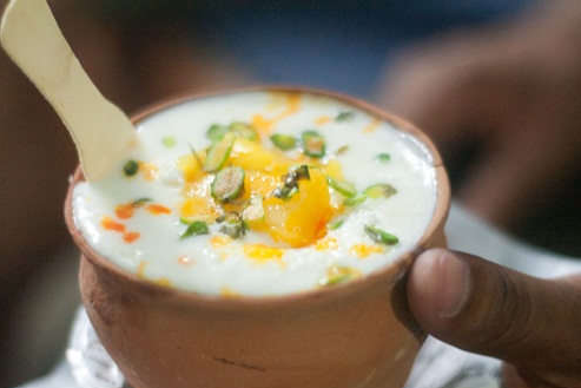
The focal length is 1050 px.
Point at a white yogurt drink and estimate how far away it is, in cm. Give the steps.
Pixel: (261, 196)
Endpoints: (73, 210), (434, 182)
Size in the image = sqrt((434 - 73)**2 + (210 - 182)**2) = 362 px
Physical size ~ 7.8 cm
Distance from the camera = focal length * physical size / size in the image = 1050 * 7.8 / 362 = 22.6 cm
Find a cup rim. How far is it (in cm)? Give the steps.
Pixel: (297, 296)
Endpoints: (71, 232), (449, 194)
Size in the image = sqrt((449 - 71)**2 + (232 - 194)**2) = 380 px
Physical size ~ 7.4 cm
Distance from the camera = focal length * physical size / size in the image = 1050 * 7.4 / 380 = 20.4 cm
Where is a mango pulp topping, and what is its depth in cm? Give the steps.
Pixel: (263, 182)
Endpoints: (184, 178), (341, 208)
Size in the image = sqrt((341 - 184)**2 + (208 - 178)**2) = 160 px
Physical size ~ 3.4 cm
Distance from the camera = focal length * physical size / size in the image = 1050 * 3.4 / 160 = 22.3 cm
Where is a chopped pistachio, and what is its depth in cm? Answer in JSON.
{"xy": [338, 275], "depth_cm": 20.3}
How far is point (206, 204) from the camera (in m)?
0.228
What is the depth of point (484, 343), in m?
0.222
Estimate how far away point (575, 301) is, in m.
0.232
